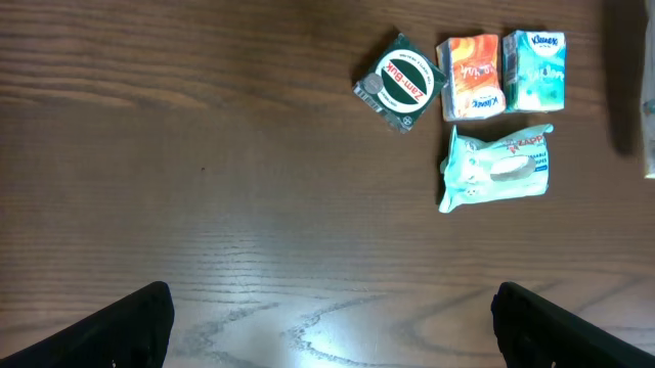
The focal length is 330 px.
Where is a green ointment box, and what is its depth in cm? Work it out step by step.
Position in the image: (401, 85)
Edges: (377, 112), (426, 58)
Size in the image = sqrt((426 - 377)**2 + (112 - 58)**2) = 73 px
Actual size ~ 6.4 cm
Distance = focal length * actual size / size in the image = 330 * 6.4 / 73 = 28.9 cm
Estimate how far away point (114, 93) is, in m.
0.28
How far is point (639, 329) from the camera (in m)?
0.38
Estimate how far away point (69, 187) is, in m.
0.28
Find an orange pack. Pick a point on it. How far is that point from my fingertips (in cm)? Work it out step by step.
Where the fingertips would meet: pixel (326, 301), depth ~ 9.5 cm
Orange pack: pixel (467, 54), depth ~ 29.7 cm
Ahead = object depth - fingertip depth = 29.7 - 9.5 = 20.2 cm
Right of the fingertips ~ 12.4 cm
Down from the fingertips ~ -15.1 cm
Distance = sqrt(ahead**2 + right**2 + down**2) = sqrt(20.2**2 + 12.4**2 + (-15.1)**2) = 28.1 cm
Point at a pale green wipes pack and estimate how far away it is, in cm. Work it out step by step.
Position in the image: (494, 170)
Edges: (441, 169), (548, 167)
Size in the image = sqrt((548 - 441)**2 + (169 - 167)**2) = 107 px
Actual size ~ 10.1 cm
Distance = focal length * actual size / size in the image = 330 * 10.1 / 107 = 31.1 cm
